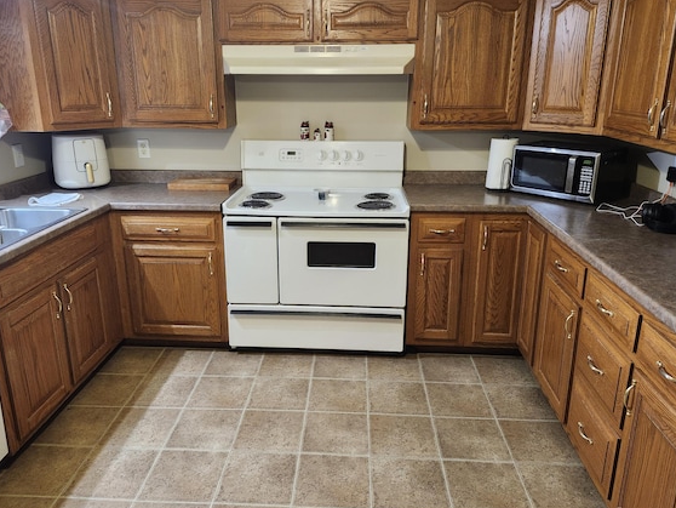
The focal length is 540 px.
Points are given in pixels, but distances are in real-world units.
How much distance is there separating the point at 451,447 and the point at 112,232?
2.03 metres

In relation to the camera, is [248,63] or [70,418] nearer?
[70,418]

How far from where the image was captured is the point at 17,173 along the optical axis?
116 inches

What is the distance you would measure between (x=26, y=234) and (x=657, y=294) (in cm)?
232

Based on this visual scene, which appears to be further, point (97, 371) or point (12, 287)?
point (97, 371)

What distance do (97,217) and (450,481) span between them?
82.3 inches

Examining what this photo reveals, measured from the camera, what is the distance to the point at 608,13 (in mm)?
2517

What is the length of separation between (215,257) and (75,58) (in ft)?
4.16

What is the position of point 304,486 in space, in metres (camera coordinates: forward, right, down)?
(2.08, -0.13, 0.90)

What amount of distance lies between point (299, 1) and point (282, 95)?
0.60 metres

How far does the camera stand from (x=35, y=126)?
8.82 feet

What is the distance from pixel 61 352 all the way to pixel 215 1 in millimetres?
1946

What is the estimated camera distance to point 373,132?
3330 mm

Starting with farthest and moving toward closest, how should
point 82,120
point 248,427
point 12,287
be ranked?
point 82,120 → point 248,427 → point 12,287

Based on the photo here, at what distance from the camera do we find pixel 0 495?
1.98m

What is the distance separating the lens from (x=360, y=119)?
10.9 ft

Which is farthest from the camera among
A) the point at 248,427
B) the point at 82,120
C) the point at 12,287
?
the point at 82,120

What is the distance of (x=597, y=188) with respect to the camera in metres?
2.68

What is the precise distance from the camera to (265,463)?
2.20 meters

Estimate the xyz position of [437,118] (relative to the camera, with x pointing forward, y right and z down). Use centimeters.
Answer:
(301, 56, -76)

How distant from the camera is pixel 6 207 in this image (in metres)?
2.61

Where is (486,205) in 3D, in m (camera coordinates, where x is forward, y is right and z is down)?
(2.80, 0.76, -0.25)

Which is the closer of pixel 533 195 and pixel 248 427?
pixel 248 427
